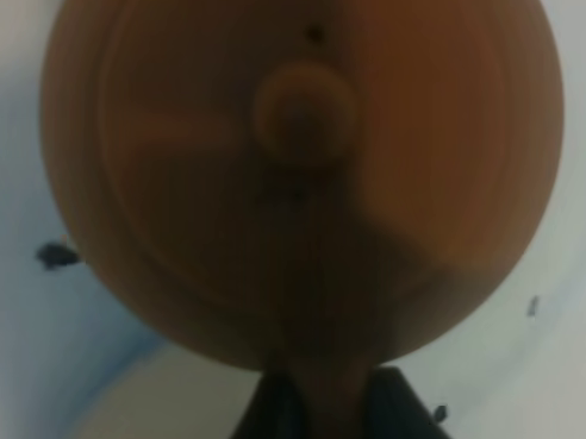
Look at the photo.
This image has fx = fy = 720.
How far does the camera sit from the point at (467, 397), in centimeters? ~29.3 cm.
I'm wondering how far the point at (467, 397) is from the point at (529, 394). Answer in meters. ~0.041 m.
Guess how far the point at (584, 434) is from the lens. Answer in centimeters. ~35.1 cm.
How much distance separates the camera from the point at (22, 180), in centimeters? ~17.6 cm.
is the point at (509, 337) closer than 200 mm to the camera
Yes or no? No.
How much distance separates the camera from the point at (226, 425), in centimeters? ~22.6 cm.
